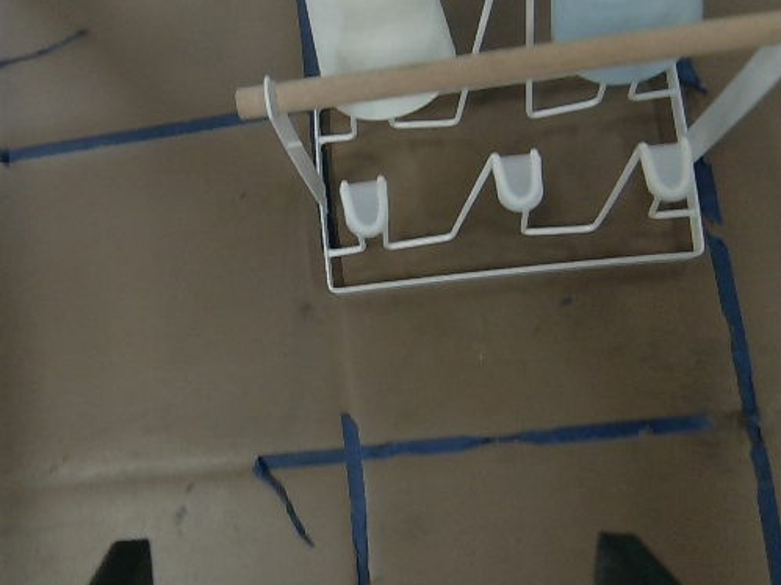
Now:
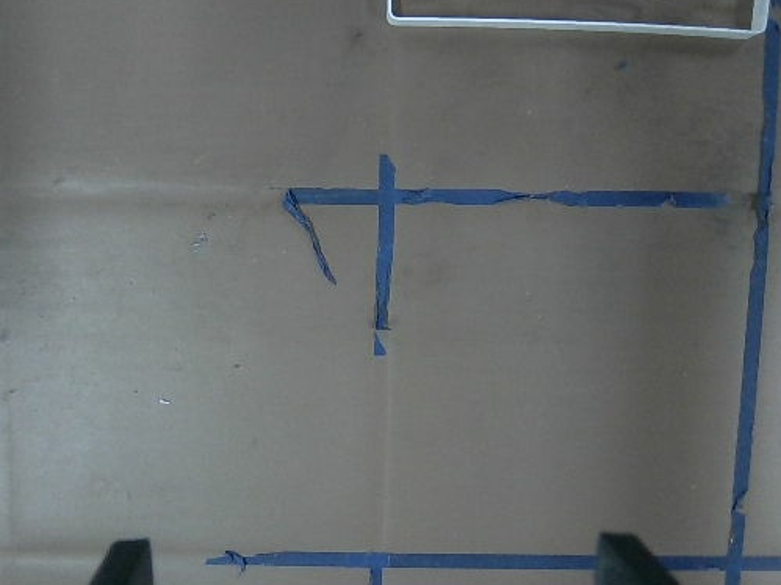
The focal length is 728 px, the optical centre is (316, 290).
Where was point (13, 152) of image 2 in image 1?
[15, 447]
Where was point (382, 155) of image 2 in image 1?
[344, 414]
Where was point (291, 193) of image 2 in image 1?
[261, 459]
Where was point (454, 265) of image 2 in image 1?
[430, 517]
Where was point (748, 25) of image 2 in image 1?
[690, 247]
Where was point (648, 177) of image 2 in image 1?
[617, 407]
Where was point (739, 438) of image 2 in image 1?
out of view
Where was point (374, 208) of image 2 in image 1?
[342, 467]
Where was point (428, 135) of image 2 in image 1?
[385, 390]
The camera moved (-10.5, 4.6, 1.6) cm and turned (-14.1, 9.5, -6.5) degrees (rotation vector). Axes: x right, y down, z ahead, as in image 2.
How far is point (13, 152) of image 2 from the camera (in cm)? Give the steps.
Match in image 1: (15, 447)
Lens distortion: small
Without the rotation = (15, 447) rotated by (14.1, -9.5, 6.5) degrees = (-139, 227)
Disparity in x = -139 - 13 = -152 px
Pixels from centre = -139 - 316 = -455 px
Depth = (focal length * move right - pixels from centre * move ahead) / disparity = (728 * (-10.5) - (-455) * 1.6) / (-152) = (-7644 - (-728)) / (-152) = -6916 / (-152) = 45.5 cm
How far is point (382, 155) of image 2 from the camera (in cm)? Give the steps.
Match in image 1: (344, 414)
Lens distortion: small
Without the rotation = (344, 414) rotated by (14.1, -9.5, 6.5) degrees = (219, 229)
Disparity in x = 219 - 382 = -163 px
Pixels from centre = 219 - 316 = -97 px
Depth = (focal length * move right - pixels from centre * move ahead) / disparity = (728 * (-10.5) - (-97) * 1.6) / (-163) = (-7644 - (-155.2)) / (-163) = -7488.8 / (-163) = 45.9 cm
